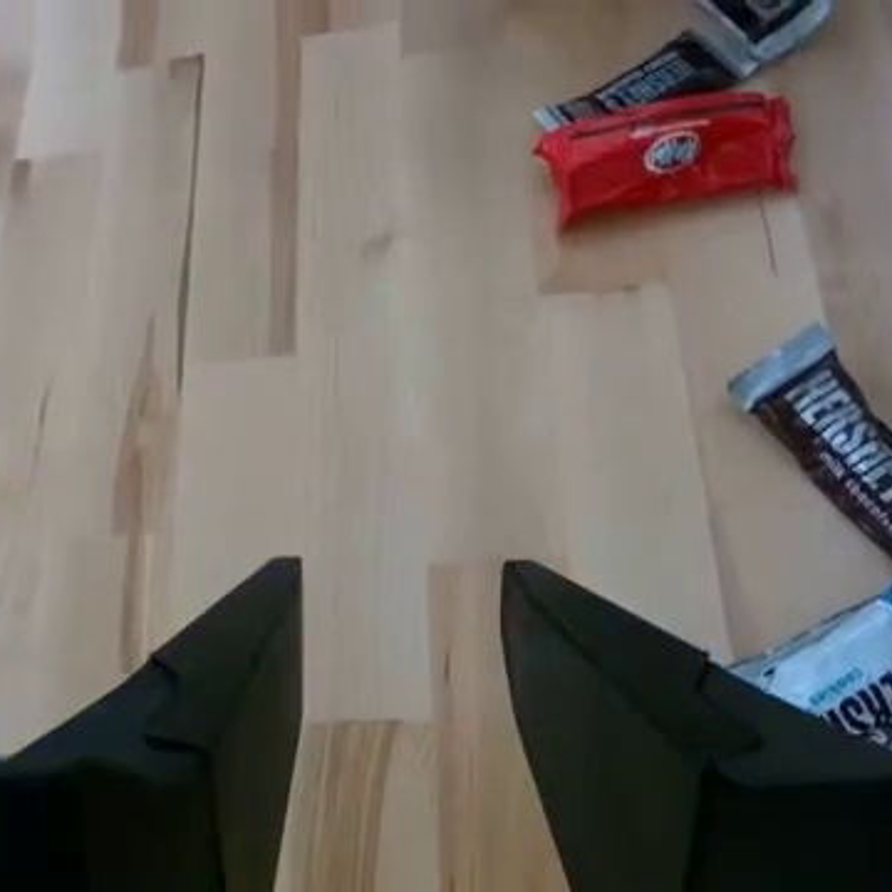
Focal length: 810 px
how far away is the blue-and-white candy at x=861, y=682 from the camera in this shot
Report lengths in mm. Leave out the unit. 206
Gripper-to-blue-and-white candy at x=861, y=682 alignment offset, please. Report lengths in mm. 127 to the right, 71 down
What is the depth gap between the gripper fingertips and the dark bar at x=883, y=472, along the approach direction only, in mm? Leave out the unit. 116
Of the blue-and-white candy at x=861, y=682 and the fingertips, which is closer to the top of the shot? the fingertips
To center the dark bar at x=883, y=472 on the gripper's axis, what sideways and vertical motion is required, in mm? 147 to the right, 27 down
